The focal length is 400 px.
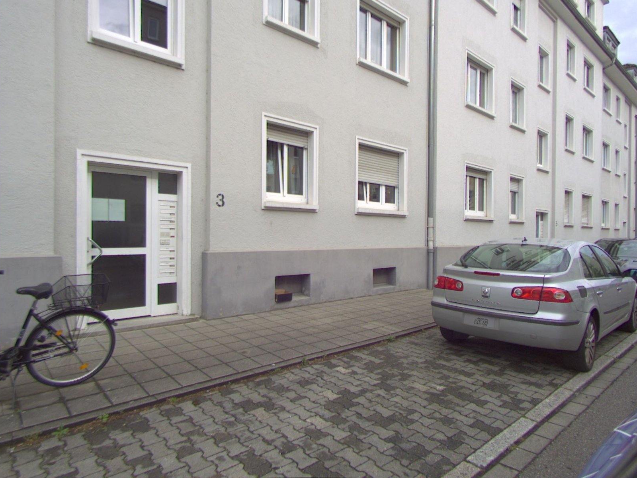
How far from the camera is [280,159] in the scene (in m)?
7.42

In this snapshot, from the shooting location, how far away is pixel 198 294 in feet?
20.2

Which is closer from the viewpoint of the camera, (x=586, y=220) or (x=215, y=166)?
(x=215, y=166)

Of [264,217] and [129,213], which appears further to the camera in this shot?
[264,217]

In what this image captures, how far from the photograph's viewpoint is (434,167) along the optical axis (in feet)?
33.5

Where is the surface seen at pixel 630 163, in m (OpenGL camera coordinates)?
(20.12, 4.70, -26.01)

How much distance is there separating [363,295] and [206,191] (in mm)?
3977

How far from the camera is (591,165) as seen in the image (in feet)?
62.9

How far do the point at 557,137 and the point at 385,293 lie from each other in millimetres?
11947

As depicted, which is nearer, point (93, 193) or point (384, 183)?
point (93, 193)

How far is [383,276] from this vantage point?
934cm

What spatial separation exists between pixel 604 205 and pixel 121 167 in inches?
950

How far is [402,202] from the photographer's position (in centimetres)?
964

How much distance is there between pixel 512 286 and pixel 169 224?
477 cm

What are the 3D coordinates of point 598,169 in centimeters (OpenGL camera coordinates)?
(1387, 332, -1992)

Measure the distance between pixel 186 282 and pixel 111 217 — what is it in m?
1.40

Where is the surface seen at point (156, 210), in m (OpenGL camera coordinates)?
(-2.44, 0.41, -5.90)

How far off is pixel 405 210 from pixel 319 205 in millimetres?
2687

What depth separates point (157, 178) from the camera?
19.4 feet

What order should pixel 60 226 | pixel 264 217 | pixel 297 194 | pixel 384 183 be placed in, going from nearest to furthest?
1. pixel 60 226
2. pixel 264 217
3. pixel 297 194
4. pixel 384 183

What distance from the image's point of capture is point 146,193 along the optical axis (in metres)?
5.78

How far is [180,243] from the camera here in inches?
239

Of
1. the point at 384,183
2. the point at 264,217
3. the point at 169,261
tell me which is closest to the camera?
the point at 169,261
